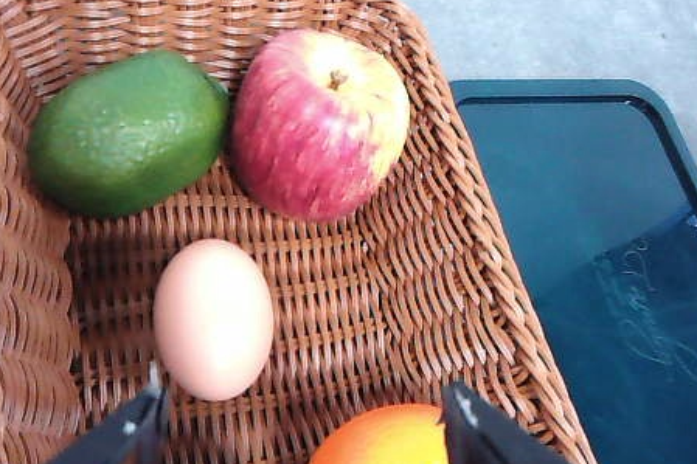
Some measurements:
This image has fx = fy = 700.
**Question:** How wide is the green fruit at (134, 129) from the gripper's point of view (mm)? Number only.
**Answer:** 52

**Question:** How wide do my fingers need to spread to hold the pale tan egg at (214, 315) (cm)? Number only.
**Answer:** 4.2

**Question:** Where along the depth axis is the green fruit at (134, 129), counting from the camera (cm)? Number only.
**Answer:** 25.2

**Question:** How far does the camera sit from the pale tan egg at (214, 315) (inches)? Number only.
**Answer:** 9.6

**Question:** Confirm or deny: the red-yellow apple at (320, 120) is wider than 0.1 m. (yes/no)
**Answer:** no

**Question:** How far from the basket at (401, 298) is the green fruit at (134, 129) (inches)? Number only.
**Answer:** 5.2

